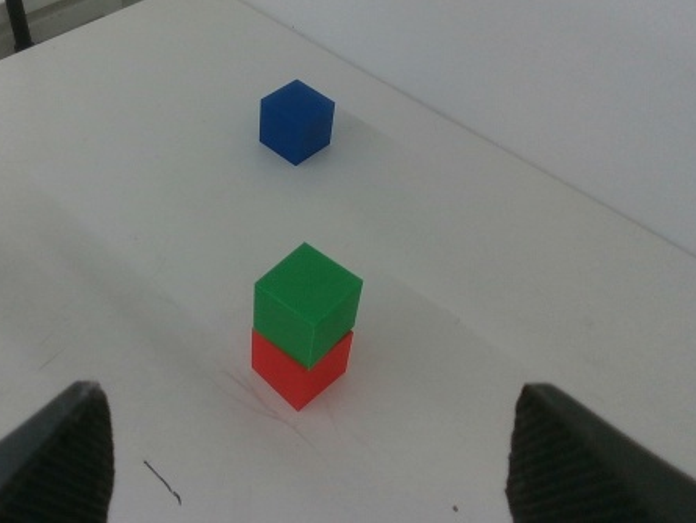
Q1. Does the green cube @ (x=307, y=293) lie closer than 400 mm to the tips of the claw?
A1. yes

